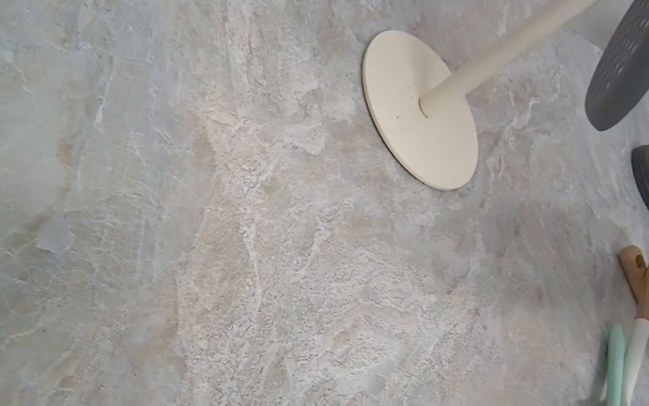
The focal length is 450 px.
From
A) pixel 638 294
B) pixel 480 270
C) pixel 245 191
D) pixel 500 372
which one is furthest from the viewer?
pixel 638 294

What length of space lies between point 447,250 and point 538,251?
0.140 m

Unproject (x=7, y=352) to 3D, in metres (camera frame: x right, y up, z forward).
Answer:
(-0.129, -0.057, 0.162)

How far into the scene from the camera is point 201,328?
0.217 m

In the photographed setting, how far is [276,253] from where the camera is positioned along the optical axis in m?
0.264

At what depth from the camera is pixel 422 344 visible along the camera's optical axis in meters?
0.313

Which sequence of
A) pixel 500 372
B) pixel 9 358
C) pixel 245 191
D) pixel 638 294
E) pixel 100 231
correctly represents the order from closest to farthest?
pixel 9 358
pixel 100 231
pixel 245 191
pixel 500 372
pixel 638 294

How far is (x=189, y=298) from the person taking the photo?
0.719ft

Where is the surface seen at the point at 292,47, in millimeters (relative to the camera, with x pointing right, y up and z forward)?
(-26, 102, 341)

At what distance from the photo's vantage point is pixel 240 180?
26.8 cm

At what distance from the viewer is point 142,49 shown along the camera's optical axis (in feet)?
0.852

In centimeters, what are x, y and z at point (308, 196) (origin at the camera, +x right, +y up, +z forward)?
(-1.2, 0.2, 29.7)

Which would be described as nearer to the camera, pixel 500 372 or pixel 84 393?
pixel 84 393

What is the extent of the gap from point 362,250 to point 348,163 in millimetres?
61

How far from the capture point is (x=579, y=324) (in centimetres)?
45.9

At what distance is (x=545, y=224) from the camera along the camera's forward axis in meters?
0.485

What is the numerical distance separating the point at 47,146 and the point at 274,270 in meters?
0.131

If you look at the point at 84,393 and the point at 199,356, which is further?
the point at 199,356

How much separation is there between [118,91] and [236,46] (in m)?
0.092

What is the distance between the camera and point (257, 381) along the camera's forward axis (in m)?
0.225

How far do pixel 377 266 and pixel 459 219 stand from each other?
113mm

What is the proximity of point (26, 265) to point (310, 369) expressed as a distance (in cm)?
15.4

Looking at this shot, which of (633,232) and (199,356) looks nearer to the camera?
(199,356)
